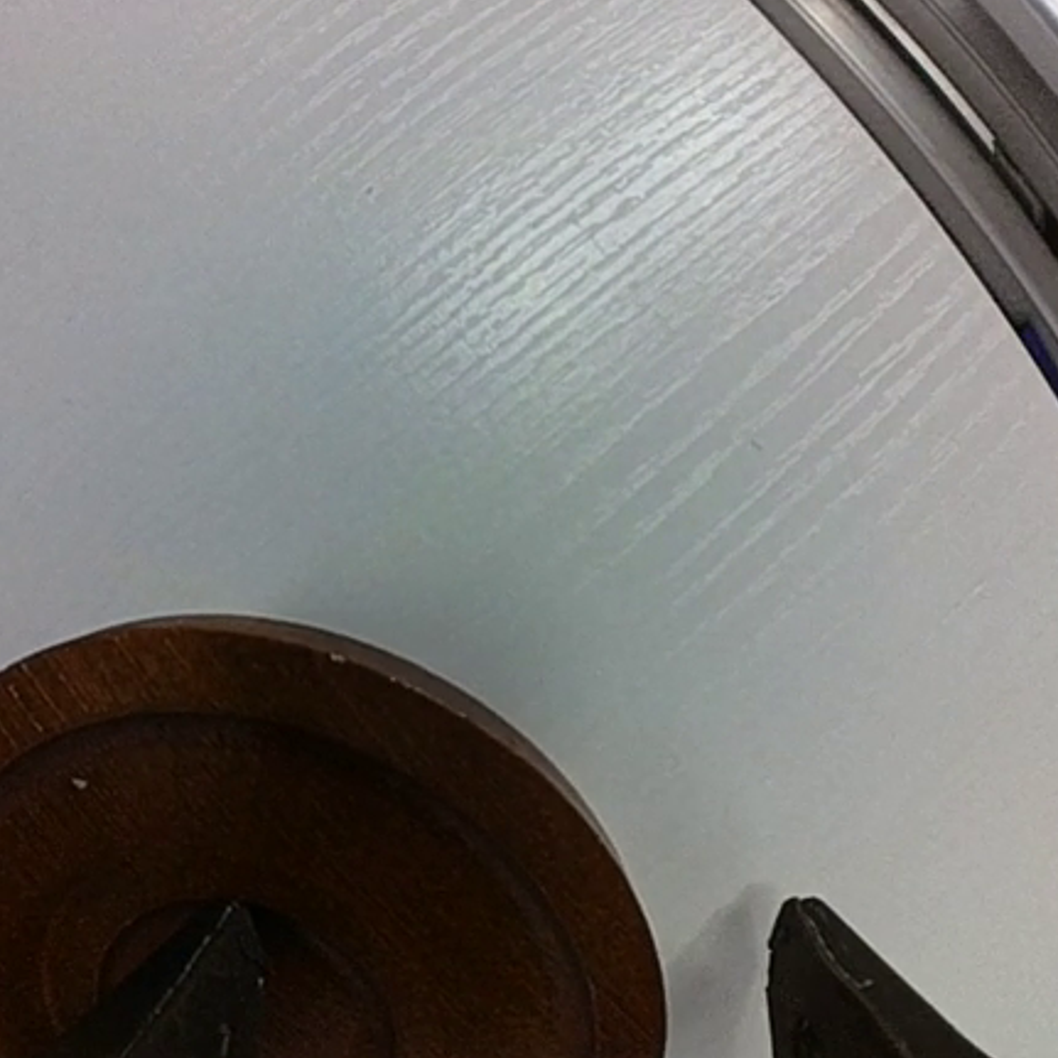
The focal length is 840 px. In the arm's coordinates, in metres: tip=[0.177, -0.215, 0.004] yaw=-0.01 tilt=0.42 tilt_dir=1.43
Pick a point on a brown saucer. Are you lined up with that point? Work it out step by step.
Brown saucer: at (155, 769)
Going straight down, the gripper lands at: (518, 947)
Gap right in the image ≈ -0.042 m
Gap up in the image ≈ 0.024 m
Image right, in the arm's axes = (cos(yaw), sin(yaw)) = (cos(-0.01), sin(-0.01)) = (1.000, -0.010)
Image up, in the arm's axes = (-sin(yaw), cos(yaw)) = (0.010, 1.000)
Move = gap right × image right + gap up × image up = -0.042 × (1.000, -0.010) + 0.024 × (0.010, 1.000) = (-0.042, 0.024) m
New position = tip + move = (0.177, -0.215) + (-0.042, 0.024) = (0.135, -0.191) m
Distance to move = √((-0.042)² + 0.024²) = 0.048 m
Lined up (within 0.02 m)? 0.048 ≥ 0.02, so no
